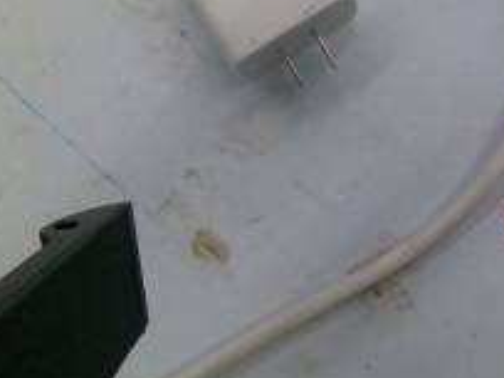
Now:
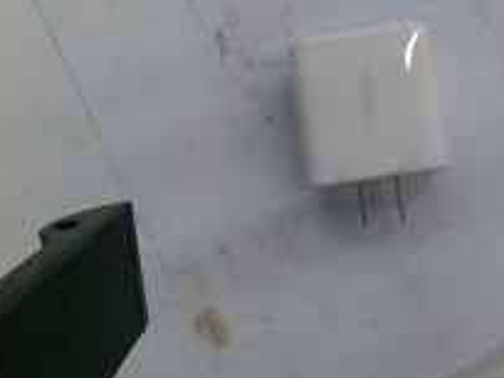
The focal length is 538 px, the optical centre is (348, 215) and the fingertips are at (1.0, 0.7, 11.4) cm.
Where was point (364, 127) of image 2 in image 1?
out of view
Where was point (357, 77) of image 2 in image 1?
out of view
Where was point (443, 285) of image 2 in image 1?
[403, 120]
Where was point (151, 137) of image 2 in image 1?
[86, 96]
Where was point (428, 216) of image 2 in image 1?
[363, 61]
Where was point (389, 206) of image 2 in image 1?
[324, 69]
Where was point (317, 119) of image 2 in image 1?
[214, 1]
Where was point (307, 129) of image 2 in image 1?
[209, 14]
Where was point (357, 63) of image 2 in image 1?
out of view
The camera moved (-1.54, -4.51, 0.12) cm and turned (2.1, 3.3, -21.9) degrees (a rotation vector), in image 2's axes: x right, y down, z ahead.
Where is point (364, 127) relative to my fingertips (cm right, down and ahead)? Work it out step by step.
In image 1: out of view, so can't triangulate
Depth ≈ 16.9 cm
Right of the camera = (x - centre x) * depth / focal length = (364 - 348) * 16.9 / 538 = 0.5 cm
Down from the camera = (y - centre y) * depth / focal length = (127 - 215) * 16.9 / 538 = -2.8 cm
Offset = (right, down, depth) - fingertips = (0.5, -2.8, 16.9) - (1.0, 0.7, 11.4) = (-0.5, -3.5, 5.5) cm
Between the fingers? no
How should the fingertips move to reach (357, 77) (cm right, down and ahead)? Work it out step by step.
In image 1: out of view, so can't triangulate
Depth ≈ 17.0 cm
Right of the camera = (x - centre x) * depth / focal length = (357 - 348) * 17.0 / 538 = 0.3 cm
Down from the camera = (y - centre y) * depth / focal length = (77 - 215) * 17.0 / 538 = -4.4 cm
Offset = (right, down, depth) - fingertips = (0.3, -4.4, 17.0) - (1.0, 0.7, 11.4) = (-0.7, -5.1, 5.6) cm
Between the fingers? no
